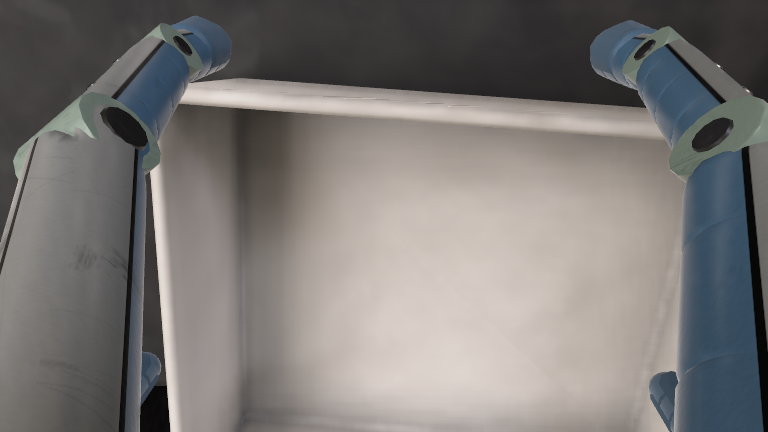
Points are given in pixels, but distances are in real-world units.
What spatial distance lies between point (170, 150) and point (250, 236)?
0.328ft

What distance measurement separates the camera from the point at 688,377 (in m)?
0.047

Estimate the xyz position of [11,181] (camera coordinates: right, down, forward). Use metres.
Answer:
(-0.218, -0.020, 0.288)

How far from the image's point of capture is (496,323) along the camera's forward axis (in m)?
0.292

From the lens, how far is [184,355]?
0.723ft

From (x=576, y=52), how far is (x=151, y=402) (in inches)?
48.21

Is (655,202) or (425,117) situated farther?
(655,202)

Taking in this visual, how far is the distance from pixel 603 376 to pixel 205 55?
0.286m

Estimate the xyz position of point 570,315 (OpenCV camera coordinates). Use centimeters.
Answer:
(10.9, 5.8, 28.8)

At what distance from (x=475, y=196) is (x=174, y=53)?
0.629 ft

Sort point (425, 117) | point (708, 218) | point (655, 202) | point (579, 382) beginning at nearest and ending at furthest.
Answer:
point (708, 218)
point (425, 117)
point (655, 202)
point (579, 382)

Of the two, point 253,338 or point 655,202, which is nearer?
point 655,202

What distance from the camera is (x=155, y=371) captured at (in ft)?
0.585

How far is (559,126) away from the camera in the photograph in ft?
0.571

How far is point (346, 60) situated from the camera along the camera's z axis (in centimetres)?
25.7

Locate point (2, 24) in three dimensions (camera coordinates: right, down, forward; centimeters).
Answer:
(-20.3, -10.2, 26.1)

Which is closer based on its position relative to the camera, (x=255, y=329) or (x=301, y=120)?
(x=301, y=120)

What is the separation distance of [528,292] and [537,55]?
0.430ft

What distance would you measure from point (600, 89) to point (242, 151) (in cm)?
19.3

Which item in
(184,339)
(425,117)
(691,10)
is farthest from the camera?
(691,10)

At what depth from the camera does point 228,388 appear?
0.939 feet

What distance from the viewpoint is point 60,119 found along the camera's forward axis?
6.7cm

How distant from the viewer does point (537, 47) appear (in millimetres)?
251
